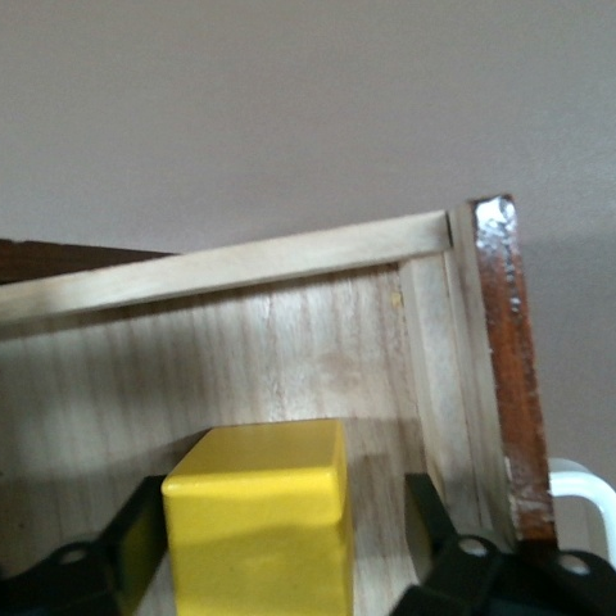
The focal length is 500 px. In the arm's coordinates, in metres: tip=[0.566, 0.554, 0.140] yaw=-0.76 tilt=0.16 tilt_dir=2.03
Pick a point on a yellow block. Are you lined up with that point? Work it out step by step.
Yellow block: pixel (252, 494)
Spot straight below the gripper: (287, 490)
Offset right in the image ≈ -0.003 m
Offset up in the image ≈ 0.012 m
Image right, in the arm's axes = (cos(yaw), sin(yaw)) = (cos(-0.76), sin(-0.76)) = (0.725, -0.689)
Image up, in the arm's axes = (-sin(yaw), cos(yaw)) = (0.689, 0.725)
Move = offset right × image right + offset up × image up = -0.003 × (0.725, -0.689) + 0.012 × (0.689, 0.725) = (0.006, 0.011) m
Goal = tip + move = (0.566, 0.554) + (0.006, 0.011) = (0.572, 0.565) m
Distance to move = √(0.006² + 0.011²) = 0.013 m
Lined up (within 0.02 m)? 0.013 < 0.02, so yes
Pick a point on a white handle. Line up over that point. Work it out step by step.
White handle: pixel (612, 507)
Spot straight below the gripper: (287, 490)
Offset right in the image ≈ 0.099 m
Offset up in the image ≈ 0.002 m
Image right, in the arm's axes = (cos(yaw), sin(yaw)) = (cos(-0.76), sin(-0.76)) = (0.725, -0.689)
Image up, in the arm's axes = (-sin(yaw), cos(yaw)) = (0.689, 0.725)
Move = offset right × image right + offset up × image up = 0.099 × (0.725, -0.689) + 0.002 × (0.689, 0.725) = (0.073, -0.067) m
Goal = tip + move = (0.566, 0.554) + (0.073, -0.067) = (0.639, 0.487) m
Distance to move = √(0.073² + (-0.067)²) = 0.099 m
Lined up to begin with (within 0.02 m)? 0.099 ≥ 0.02, so no
